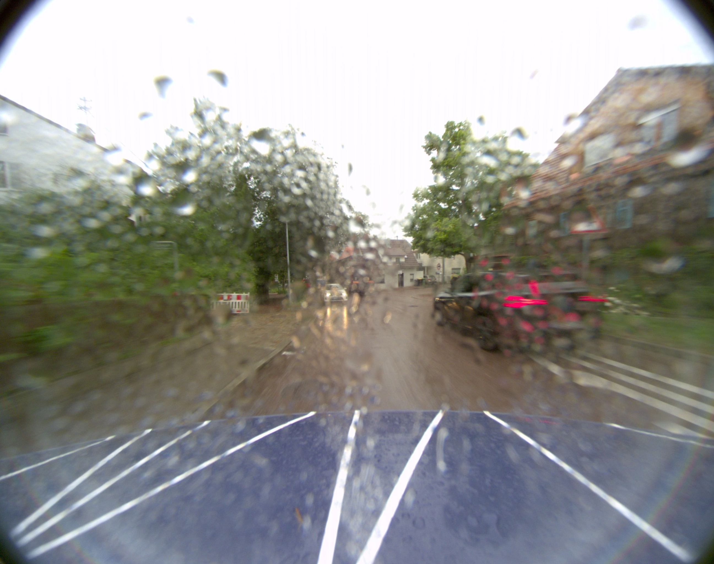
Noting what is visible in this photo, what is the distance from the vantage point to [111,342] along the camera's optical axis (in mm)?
3806

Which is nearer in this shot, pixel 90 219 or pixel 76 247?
pixel 76 247

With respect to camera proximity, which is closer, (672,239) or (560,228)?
(672,239)

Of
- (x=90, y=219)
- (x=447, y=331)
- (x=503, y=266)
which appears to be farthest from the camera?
(x=503, y=266)

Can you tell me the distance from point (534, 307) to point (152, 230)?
53.2 ft

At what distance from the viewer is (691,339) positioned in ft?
15.4

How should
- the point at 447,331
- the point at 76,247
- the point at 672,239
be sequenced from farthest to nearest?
the point at 76,247 > the point at 672,239 > the point at 447,331

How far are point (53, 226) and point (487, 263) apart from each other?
22.4 m

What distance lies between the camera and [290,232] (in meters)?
16.9

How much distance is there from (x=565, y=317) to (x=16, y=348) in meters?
6.79

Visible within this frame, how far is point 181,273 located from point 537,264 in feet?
57.8

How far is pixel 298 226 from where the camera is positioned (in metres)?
15.1

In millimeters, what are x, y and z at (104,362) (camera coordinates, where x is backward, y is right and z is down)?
(-3702, -3746, 1138)

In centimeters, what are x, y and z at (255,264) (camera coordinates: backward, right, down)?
(-1762, -723, -143)

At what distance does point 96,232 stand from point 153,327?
34.5ft

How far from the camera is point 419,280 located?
35.9 meters

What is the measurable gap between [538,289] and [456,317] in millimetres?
2612

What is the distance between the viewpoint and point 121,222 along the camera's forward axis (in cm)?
1067

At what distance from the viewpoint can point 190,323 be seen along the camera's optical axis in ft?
18.7

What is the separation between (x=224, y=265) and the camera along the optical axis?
1295 cm

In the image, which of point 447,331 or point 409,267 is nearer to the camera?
point 447,331

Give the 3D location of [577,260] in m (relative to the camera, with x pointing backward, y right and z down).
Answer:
(-11.43, 10.00, -1.12)

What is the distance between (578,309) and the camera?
3.55 metres
